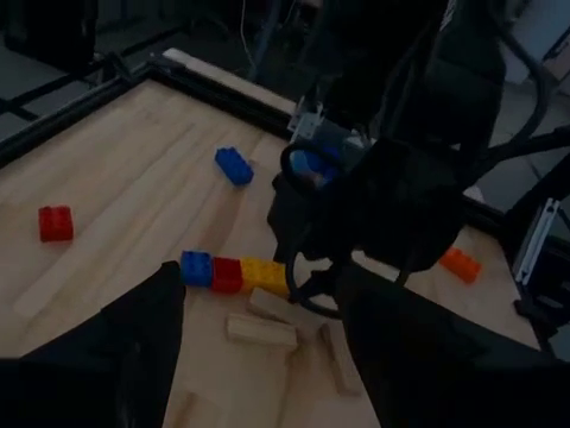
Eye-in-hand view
<question>Packing a shelf left to right in the order shown in the photo, does the yellow block at (260,271) go in before or after the red block at (55,215)?</question>
<answer>After.</answer>
<question>Suppose the robot is aiming for the red block at (55,215) but is positioned above the yellow block at (260,271) by mistake. To fix this, should it move left or right?</question>
<answer>Left.</answer>
